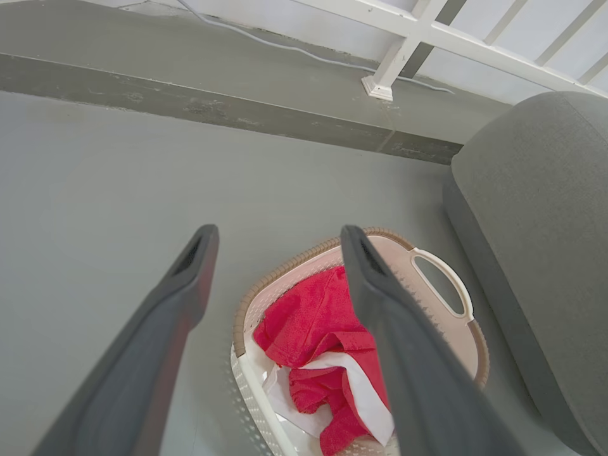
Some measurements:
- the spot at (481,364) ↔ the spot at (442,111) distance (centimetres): 69.2
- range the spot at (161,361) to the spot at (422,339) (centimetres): 5.6
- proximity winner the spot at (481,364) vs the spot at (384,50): spot at (481,364)
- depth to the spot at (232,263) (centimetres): 46.9
